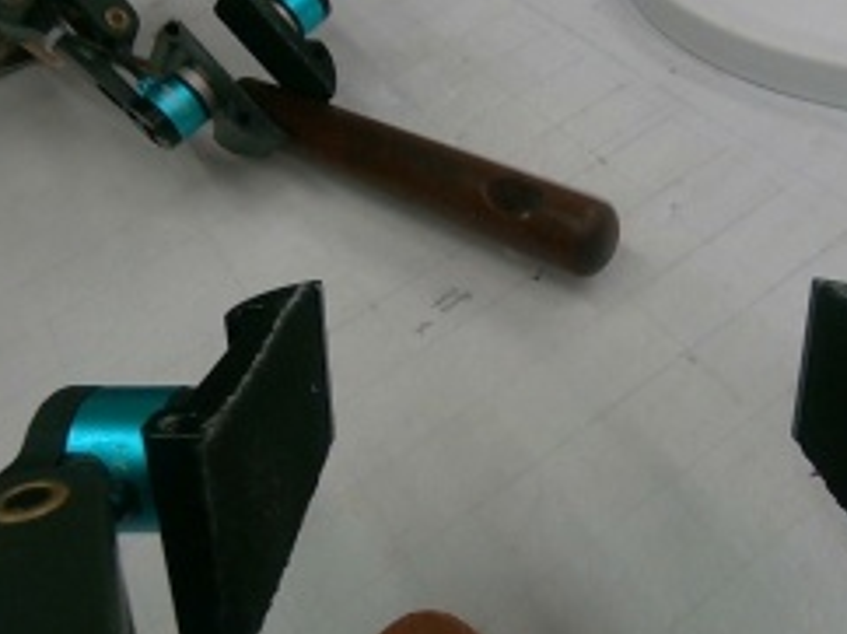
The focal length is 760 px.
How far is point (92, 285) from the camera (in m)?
0.210
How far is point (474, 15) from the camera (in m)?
0.254
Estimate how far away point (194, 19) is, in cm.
29.1
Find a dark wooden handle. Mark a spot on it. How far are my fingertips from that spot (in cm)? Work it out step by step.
Where the fingertips would meet: at (547, 347), depth ≈ 11.2 cm
Dark wooden handle: at (446, 180), depth ≈ 18.4 cm
Forward = object depth − fingertip depth = 18.4 − 11.2 = 7.2 cm
Right of the fingertips ≈ -1.9 cm
Down from the fingertips ≈ -3.6 cm
Distance = √(forward² + right² + down²) = √(7.2² + (-1.9)² + (-3.6)²) = 8.3 cm
